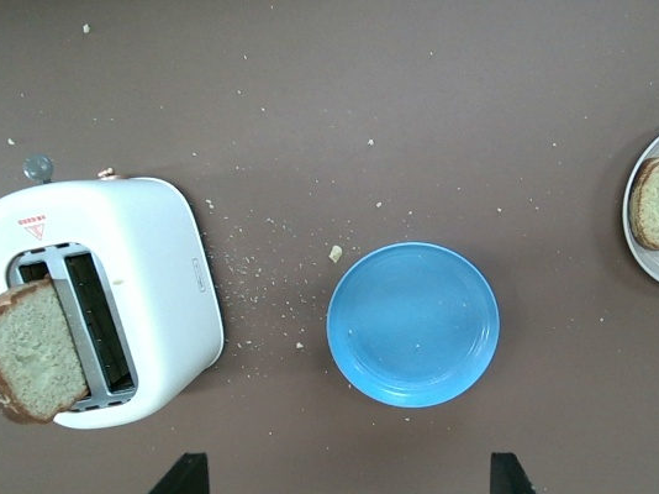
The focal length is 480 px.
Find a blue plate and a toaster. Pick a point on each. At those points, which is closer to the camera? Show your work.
Blue plate: pixel (411, 325), depth ≈ 56.6 cm
Toaster: pixel (119, 245), depth ≈ 40.1 cm
Depths: 40.1 < 56.6
Closer: toaster
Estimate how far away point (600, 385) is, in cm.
58.2
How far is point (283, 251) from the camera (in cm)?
55.8
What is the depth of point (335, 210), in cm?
54.7
